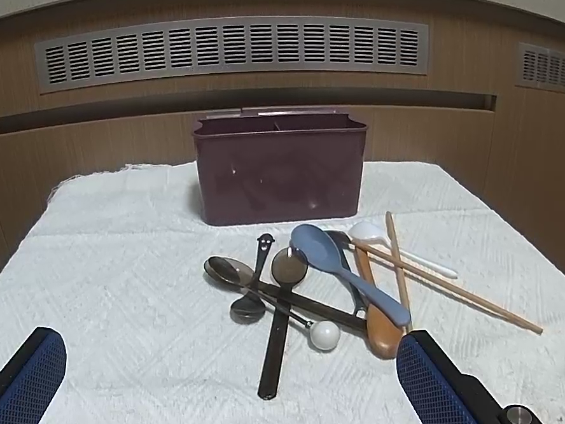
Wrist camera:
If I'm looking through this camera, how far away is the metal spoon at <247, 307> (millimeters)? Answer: Roughly 301 millimeters
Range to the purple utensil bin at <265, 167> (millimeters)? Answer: Roughly 397 millimeters
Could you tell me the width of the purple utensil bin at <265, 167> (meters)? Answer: Roughly 0.175 meters
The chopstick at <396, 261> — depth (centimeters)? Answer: Roughly 33.3 centimeters
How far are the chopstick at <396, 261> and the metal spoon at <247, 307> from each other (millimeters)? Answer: Roughly 144 millimeters
